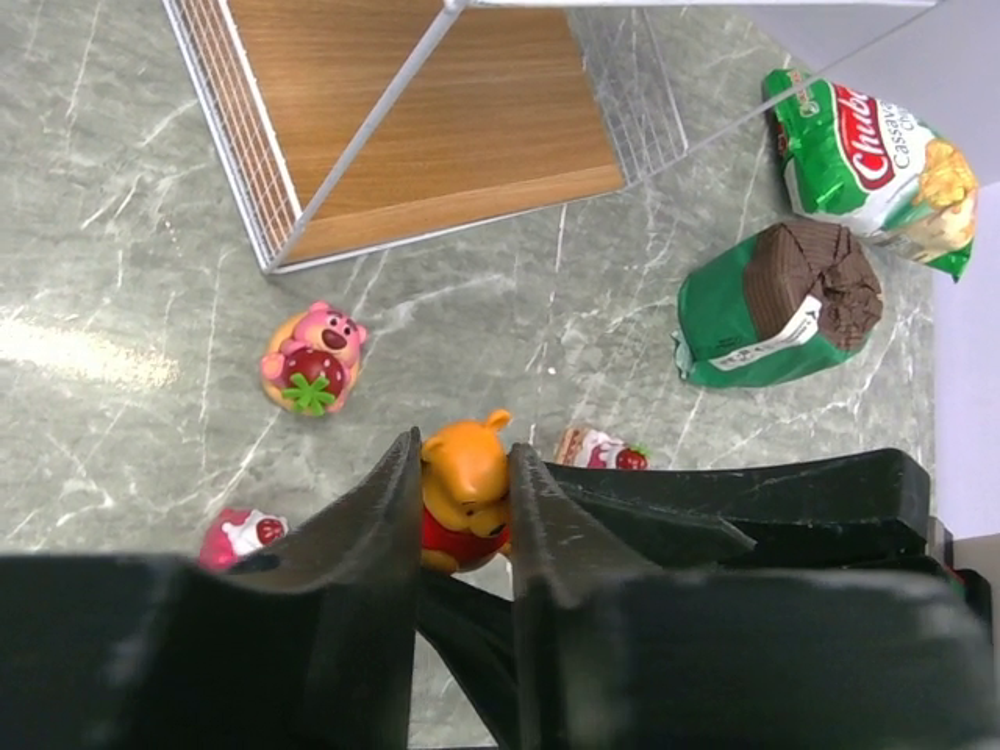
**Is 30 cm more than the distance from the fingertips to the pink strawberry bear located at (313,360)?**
Yes

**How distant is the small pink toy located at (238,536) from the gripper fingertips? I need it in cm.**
18.0 cm

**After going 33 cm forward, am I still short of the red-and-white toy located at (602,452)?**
No

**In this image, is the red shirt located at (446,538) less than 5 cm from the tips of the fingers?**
Yes

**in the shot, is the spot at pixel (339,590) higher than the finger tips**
No

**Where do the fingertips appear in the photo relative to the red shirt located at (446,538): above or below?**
Above

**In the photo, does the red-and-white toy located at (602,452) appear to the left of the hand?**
No

